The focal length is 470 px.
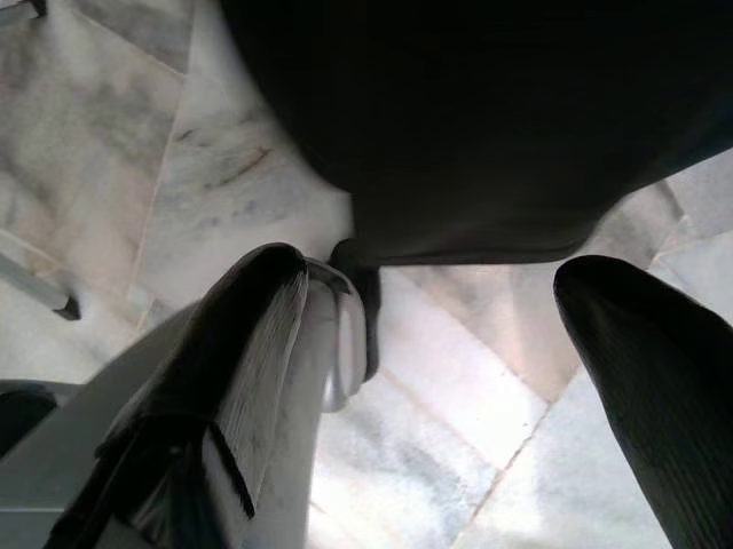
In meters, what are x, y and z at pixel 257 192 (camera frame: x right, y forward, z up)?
(-0.149, 0.636, 0.109)

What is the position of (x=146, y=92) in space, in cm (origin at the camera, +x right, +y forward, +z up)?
(-30.7, 64.3, 25.3)

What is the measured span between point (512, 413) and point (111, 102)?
27.86 inches

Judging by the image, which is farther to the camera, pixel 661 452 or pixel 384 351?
pixel 384 351

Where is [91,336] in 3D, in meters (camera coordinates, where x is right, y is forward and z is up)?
(-0.411, 0.690, -0.098)

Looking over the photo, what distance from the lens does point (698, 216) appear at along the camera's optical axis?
0.573 metres

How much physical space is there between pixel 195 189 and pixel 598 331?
64.1 centimetres

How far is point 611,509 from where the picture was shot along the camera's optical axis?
0.618 m

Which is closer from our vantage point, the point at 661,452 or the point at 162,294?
the point at 661,452

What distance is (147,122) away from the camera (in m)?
0.647

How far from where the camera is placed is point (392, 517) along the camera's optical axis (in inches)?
25.82

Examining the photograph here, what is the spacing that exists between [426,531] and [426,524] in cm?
1.0

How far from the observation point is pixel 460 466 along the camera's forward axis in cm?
63.6

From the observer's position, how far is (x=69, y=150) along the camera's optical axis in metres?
0.666

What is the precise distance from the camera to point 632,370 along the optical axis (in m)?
0.076

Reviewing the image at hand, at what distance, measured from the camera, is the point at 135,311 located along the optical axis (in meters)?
0.677

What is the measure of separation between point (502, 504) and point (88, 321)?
655mm

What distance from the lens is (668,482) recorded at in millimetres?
69

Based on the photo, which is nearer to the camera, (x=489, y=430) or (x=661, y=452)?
(x=661, y=452)

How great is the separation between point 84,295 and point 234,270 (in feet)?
2.350

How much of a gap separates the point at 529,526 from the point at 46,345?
757 millimetres
